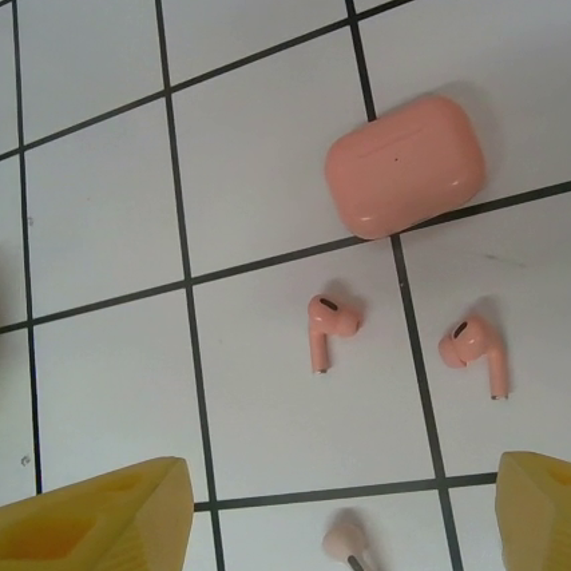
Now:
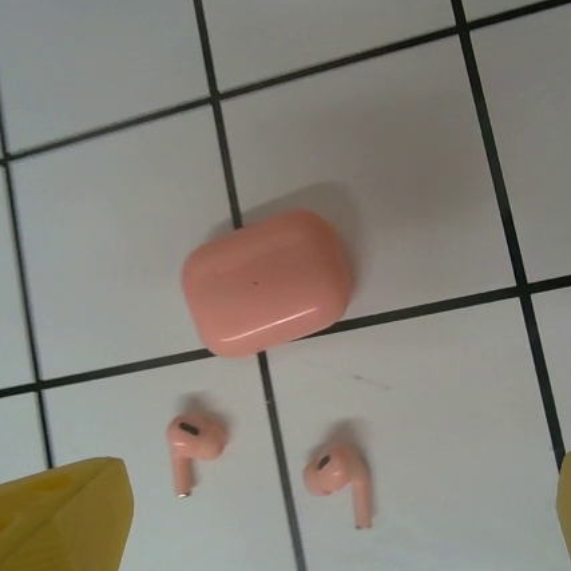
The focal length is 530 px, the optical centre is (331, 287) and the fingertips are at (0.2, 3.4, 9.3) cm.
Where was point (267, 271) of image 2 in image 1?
[407, 148]
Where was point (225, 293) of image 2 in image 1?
[367, 172]
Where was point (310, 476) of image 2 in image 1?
[446, 346]
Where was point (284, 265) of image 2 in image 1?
[423, 142]
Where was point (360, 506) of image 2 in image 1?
[496, 376]
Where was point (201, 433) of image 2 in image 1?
[339, 310]
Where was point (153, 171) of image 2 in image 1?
[295, 87]
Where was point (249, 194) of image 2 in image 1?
[384, 97]
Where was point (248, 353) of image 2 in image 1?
[386, 233]
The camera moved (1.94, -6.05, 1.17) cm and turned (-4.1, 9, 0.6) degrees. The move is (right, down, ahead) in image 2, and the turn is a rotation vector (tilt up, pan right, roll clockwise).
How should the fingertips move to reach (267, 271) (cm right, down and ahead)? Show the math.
Same point in image 1: (407, 148)
Lens distortion: small
Corrected for the turn = (407, 148) rotated by (4.1, -9, -0.6) degrees = (322, 108)
Disparity in y = 108 − 271 = -163 px
Pixels from centre = 108 − 287 = -179 px
Depth = (focal length × move down − pixels from centre × move ahead) ÷ disparity = (530 × (-6.05) − (-179) × 1.17) ÷ (-163) = (-3206.5 − (-209.43)) ÷ (-163) = -2997.07 ÷ (-163) = 18.4 cm
Right of the camera = (x − centre x) × depth ÷ focal length = (267 − 331) × 18.4 ÷ 530 = -2.2 cm
Down from the camera = (y − centre y) × depth ÷ focal length = (271 − 287) × 18.4 ÷ 530 = -0.6 cm
From the fingertips = (right, down, depth) − fingertips = (-2.2, -0.6, 18.4) − (0.2, 3.4, 9.3) = (-2.4, -4.0, 9.1) cm
Between the fingers? no
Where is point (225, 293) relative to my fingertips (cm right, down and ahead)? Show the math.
Same point in image 1: (367, 172)
Lens distortion: small
Corrected for the turn = (367, 172) rotated by (4.1, -9, -0.6) degrees = (282, 131)
Disparity in y = 131 − 293 = -162 px
Pixels from centre = 131 − 287 = -156 px
Depth = (focal length × move down − pixels from centre × move ahead) ÷ disparity = (530 × (-6.05) − (-156) × 1.17) ÷ (-162) = (-3206.5 − (-182.52)) ÷ (-162) = -3023.98 ÷ (-162) = 18.7 cm
Right of the camera = (x − centre x) × depth ÷ focal length = (225 − 331) × 18.7 ÷ 530 = -3.7 cm
Down from the camera = (y − centre y) × depth ÷ focal length = (293 − 287) × 18.7 ÷ 530 = 0.2 cm
From the fingertips = (right, down, depth) − fingertips = (-3.7, 0.2, 18.7) − (0.2, 3.4, 9.3) = (-3.9, -3.2, 9.4) cm
Between the fingers? no
